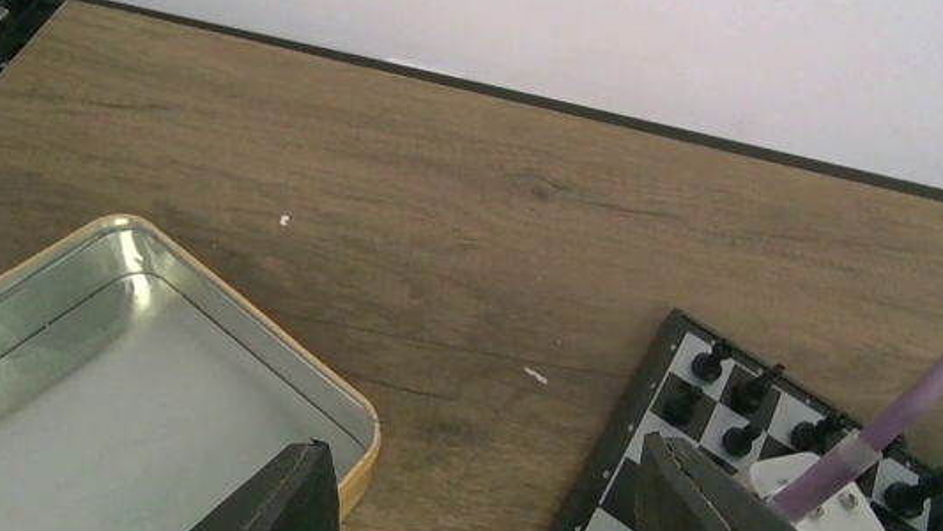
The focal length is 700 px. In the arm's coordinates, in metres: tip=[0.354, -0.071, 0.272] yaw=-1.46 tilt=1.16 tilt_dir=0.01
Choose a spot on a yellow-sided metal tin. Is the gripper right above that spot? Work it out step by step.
Yellow-sided metal tin: pixel (124, 400)
Going straight down, the gripper lands: below the image
Offset right in the image ≈ -0.132 m
Offset up in the image ≈ 0.126 m
Image right, in the arm's axes = (cos(yaw), sin(yaw)) = (cos(-1.46), sin(-1.46)) = (0.111, -0.994)
Image up, in the arm's axes = (-sin(yaw), cos(yaw)) = (0.994, 0.111)
Move = offset right * image right + offset up * image up = -0.132 * (0.111, -0.994) + 0.126 * (0.994, 0.111) = (0.111, 0.145) m
Target = tip + move = (0.354, -0.071) + (0.111, 0.145) = (0.465, 0.074) m
Length of the move = sqrt(0.111^2 + 0.145^2) = 0.183 m
Lined up (within 0.02 m)? 0.183 >= 0.02, so no
